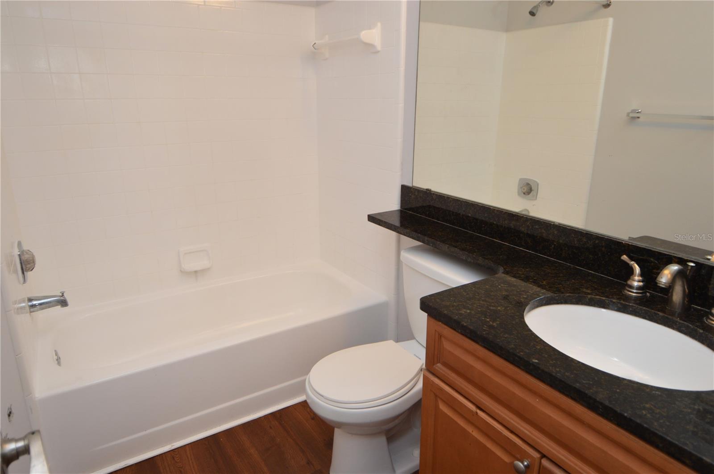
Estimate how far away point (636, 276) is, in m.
1.13
